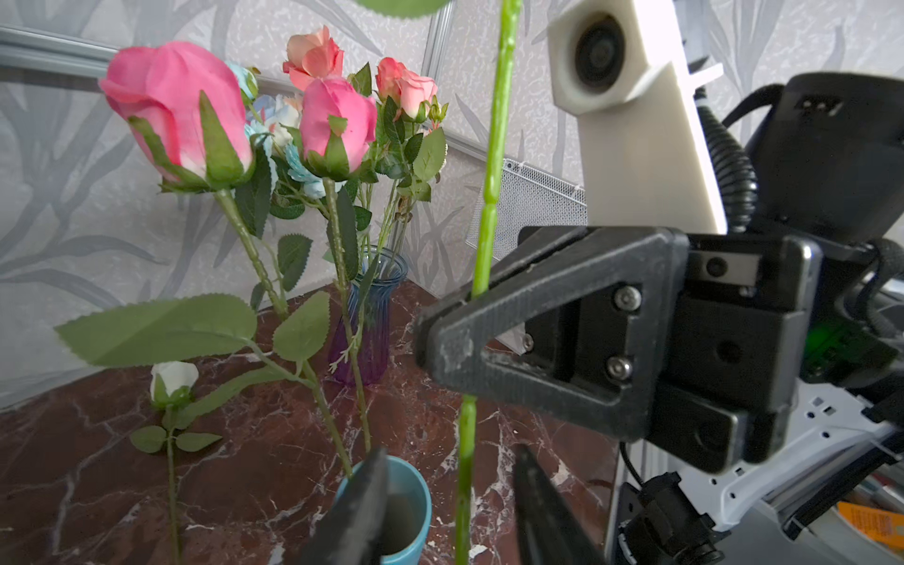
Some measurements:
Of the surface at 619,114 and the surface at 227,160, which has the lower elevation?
surface at 227,160
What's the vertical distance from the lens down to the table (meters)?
0.471
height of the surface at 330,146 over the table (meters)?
0.417
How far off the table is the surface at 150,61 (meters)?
0.442
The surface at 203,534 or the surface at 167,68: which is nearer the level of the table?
surface at 203,534
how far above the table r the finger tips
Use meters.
0.383
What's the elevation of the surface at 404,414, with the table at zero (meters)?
0.000
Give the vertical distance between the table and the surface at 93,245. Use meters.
0.163
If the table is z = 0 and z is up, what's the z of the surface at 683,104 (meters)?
0.486
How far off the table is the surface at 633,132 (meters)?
0.475
